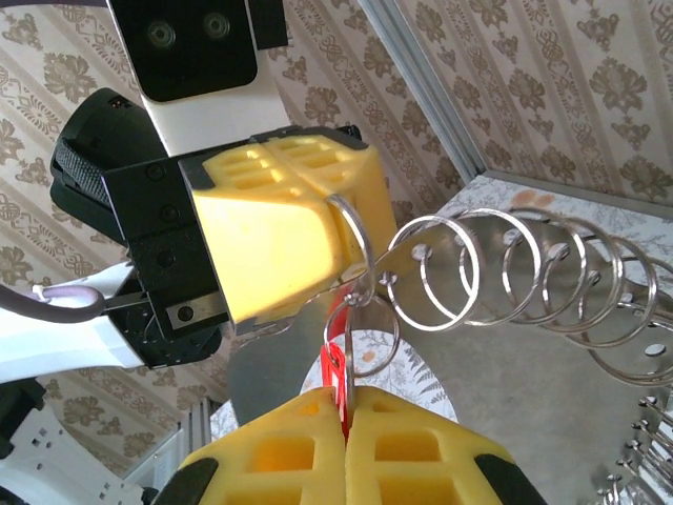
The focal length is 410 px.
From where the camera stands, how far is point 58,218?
65.3 centimetres

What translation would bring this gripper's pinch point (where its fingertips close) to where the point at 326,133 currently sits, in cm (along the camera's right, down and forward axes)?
(-0.5, -7.4, 4.1)

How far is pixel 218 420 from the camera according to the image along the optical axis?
0.76 m

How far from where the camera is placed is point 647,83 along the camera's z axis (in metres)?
0.43

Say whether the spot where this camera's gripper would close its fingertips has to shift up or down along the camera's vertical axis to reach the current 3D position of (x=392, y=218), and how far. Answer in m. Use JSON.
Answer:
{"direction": "up", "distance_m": 0.045}

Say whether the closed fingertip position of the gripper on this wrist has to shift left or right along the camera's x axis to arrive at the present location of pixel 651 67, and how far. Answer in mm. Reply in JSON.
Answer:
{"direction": "right", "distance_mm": 320}

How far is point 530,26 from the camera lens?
1.652ft

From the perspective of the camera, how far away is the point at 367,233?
85 mm

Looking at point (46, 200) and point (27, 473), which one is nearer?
point (27, 473)

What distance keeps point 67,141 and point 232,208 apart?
15.7cm

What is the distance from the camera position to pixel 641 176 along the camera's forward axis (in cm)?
52.9

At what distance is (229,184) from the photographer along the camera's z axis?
0.10 metres

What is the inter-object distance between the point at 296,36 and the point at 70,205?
574mm

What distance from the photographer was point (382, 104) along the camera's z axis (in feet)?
2.52

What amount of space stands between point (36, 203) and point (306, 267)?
0.73 m

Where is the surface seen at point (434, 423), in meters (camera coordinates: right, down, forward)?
(0.017, 0.030, 0.072)

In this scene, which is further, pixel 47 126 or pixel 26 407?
pixel 47 126

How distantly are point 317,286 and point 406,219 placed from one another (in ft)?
2.60

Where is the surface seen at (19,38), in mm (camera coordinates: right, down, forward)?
(-447, -298, 569)

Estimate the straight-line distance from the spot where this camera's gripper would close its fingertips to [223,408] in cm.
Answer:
76.2

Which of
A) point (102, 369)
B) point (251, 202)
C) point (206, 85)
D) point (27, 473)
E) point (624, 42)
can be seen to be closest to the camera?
point (251, 202)

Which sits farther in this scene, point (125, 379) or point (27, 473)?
point (125, 379)

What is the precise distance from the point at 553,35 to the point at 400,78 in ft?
1.05

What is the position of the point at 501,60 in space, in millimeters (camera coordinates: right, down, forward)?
(234, -277, 589)

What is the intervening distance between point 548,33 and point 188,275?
1.741ft

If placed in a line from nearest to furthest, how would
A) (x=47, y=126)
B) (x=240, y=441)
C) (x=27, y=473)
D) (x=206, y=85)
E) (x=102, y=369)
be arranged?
(x=240, y=441) → (x=206, y=85) → (x=27, y=473) → (x=47, y=126) → (x=102, y=369)

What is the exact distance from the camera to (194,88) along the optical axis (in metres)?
0.14
